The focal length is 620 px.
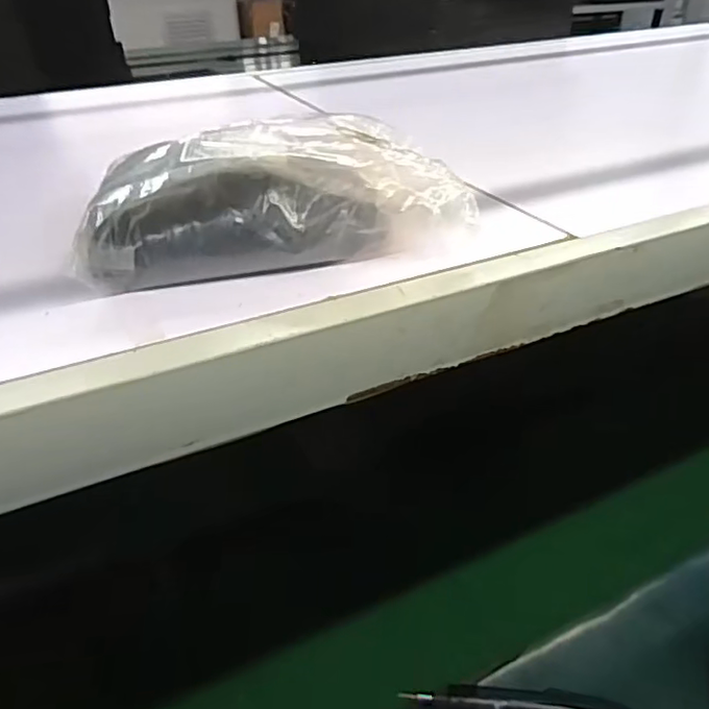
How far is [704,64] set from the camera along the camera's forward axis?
57.45 inches

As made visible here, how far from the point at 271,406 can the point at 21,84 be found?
1.112m

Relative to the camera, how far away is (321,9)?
6.028 ft

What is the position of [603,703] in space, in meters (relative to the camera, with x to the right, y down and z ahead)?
(0.237, 0.333, 0.567)

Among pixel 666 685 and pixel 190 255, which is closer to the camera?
pixel 190 255

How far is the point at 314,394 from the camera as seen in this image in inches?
12.42

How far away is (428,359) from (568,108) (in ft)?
3.394

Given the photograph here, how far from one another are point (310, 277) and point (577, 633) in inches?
19.56

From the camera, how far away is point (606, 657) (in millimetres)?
593

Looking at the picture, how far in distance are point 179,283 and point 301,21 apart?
178.2cm

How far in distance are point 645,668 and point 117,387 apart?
0.579m

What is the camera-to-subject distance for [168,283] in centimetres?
33.5

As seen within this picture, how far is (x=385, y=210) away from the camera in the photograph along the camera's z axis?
0.342 metres

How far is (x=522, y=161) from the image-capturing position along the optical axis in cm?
118.0

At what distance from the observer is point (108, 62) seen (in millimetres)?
2261

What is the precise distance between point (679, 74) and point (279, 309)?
156.2 centimetres

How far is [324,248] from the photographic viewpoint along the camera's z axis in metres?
0.353

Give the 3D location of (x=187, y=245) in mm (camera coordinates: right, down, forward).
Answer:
(-88, -57, 331)

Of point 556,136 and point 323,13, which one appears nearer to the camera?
point 556,136

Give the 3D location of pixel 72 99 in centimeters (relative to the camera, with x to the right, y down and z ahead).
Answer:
(-36.1, -32.5, 82.1)

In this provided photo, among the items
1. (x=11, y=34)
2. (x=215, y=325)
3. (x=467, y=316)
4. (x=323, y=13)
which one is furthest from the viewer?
(x=323, y=13)

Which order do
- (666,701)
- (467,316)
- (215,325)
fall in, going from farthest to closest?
(666,701) > (467,316) > (215,325)
